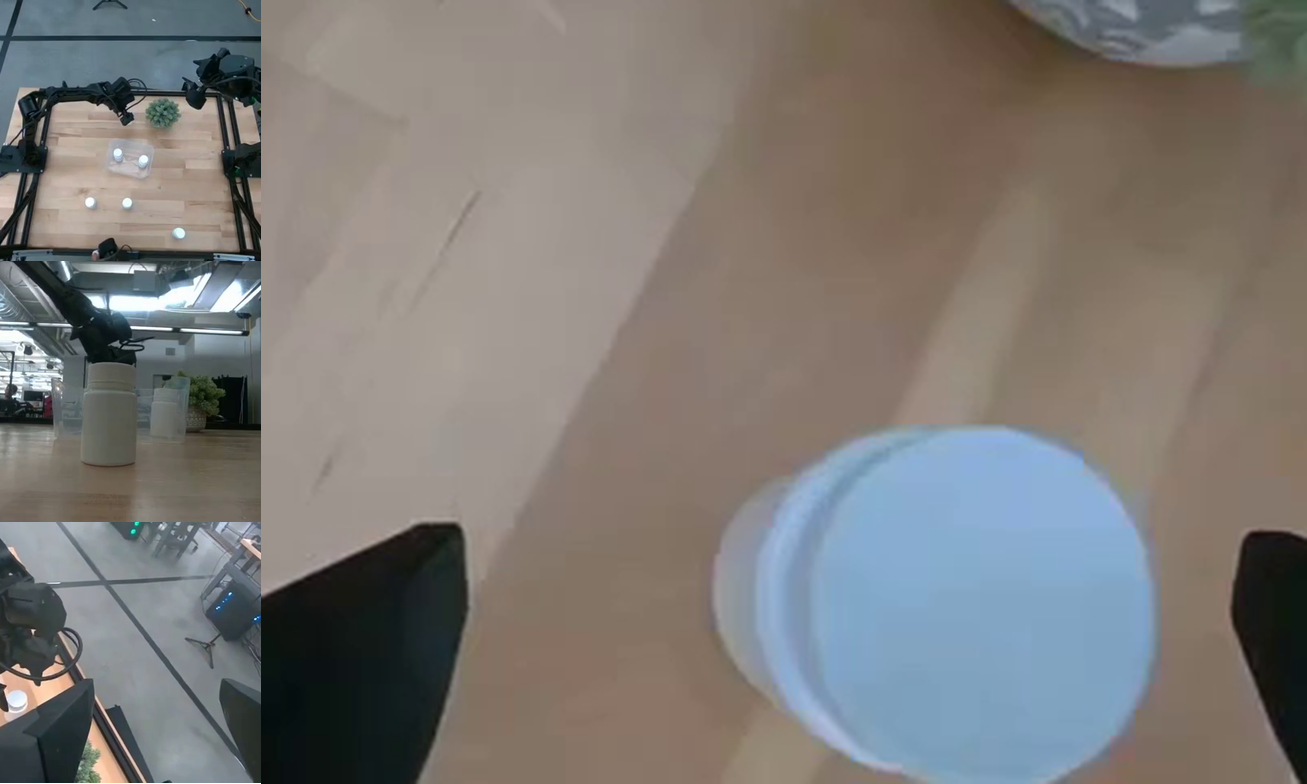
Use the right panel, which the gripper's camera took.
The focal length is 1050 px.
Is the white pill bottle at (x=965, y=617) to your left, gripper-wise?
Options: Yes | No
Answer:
No
